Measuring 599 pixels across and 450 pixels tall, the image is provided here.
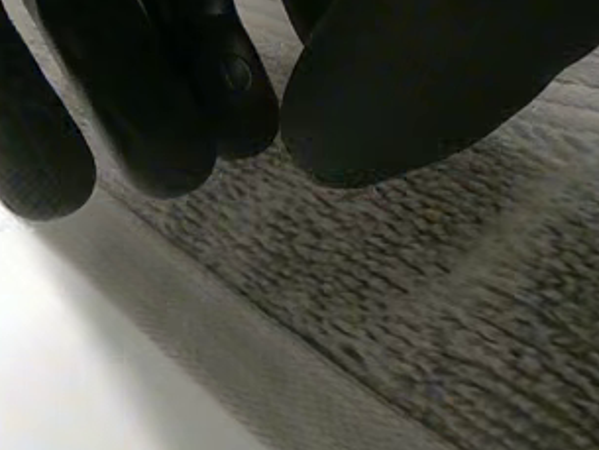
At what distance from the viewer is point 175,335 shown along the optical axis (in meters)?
0.151

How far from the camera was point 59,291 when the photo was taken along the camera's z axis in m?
0.174

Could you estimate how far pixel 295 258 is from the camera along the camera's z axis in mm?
148

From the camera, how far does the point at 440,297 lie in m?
0.131

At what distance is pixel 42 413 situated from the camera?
0.517 ft

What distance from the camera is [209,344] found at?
0.477ft

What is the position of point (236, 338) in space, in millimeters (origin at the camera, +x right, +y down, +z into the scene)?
(-12, 21, 143)

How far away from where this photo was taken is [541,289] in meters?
0.125

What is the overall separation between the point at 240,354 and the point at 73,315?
4.8 centimetres

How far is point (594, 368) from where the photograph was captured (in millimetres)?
115

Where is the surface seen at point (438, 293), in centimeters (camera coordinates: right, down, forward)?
(2.3, 1.1, 13.2)

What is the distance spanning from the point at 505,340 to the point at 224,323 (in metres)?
0.052

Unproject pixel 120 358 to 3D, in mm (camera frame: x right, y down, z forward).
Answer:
(-37, 27, 156)

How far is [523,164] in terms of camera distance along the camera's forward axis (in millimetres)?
140
